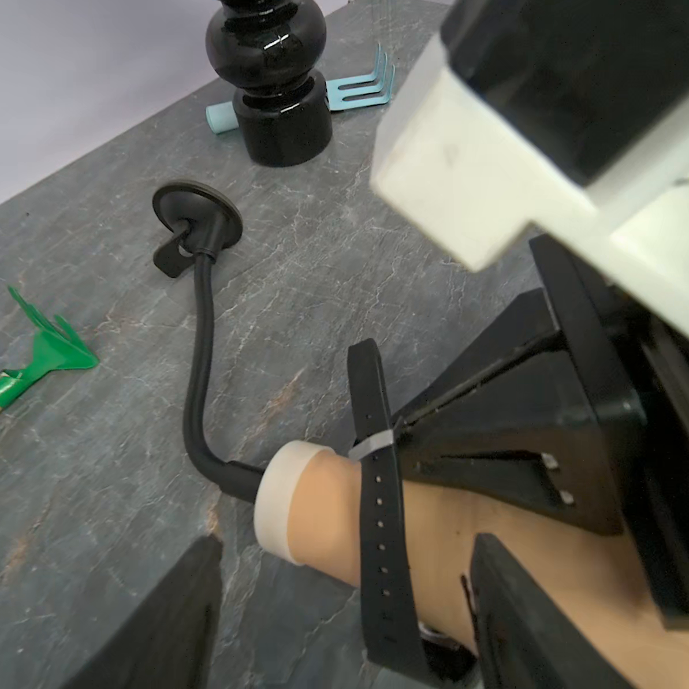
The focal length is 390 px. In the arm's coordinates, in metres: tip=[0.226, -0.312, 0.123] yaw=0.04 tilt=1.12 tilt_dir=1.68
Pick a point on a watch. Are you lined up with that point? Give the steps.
Watch: at (381, 524)
Where the gripper would land, going straight down: (352, 578)
Offset right in the picture: about 0.011 m
Offset up in the picture: about 0.014 m
Picture right, in the arm's axes = (cos(yaw), sin(yaw)) = (cos(0.04), sin(0.04)) = (0.999, 0.040)
Picture up, in the arm's axes = (-sin(yaw), cos(yaw)) = (-0.040, 0.999)
Move = offset right * picture right + offset up * picture up = 0.011 * (0.999, 0.040) + 0.014 * (-0.040, 0.999) = (0.010, 0.014) m
Goal = tip + move = (0.226, -0.312) + (0.010, 0.014) = (0.236, -0.298) m
Distance to move = sqrt(0.010^2 + 0.014^2) = 0.017 m
Lined up (within 0.02 m)? 0.017 < 0.02, so yes
